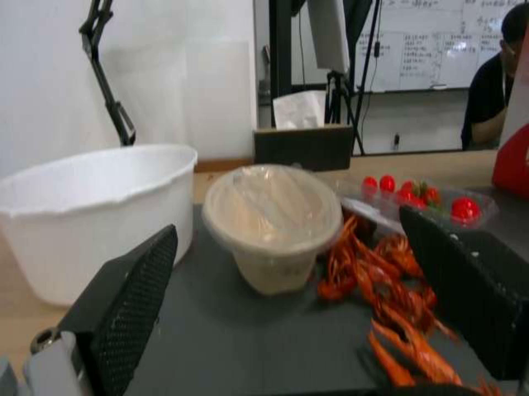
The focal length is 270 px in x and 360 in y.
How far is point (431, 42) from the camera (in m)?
2.262
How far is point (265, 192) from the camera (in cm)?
35.7
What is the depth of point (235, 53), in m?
0.628
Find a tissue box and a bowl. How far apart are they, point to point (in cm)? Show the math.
Tissue box: pixel (318, 149), depth ≈ 62.7 cm
Bowl: pixel (285, 213), depth ≈ 33.1 cm
Offset in the image plane ≈ 14.3 cm
Depth offset = 62.7 - 33.1 = 29.6 cm
Total distance = √(offset in the image plane² + depth offset²) = √(14.3² + 29.6²) = 32.9 cm
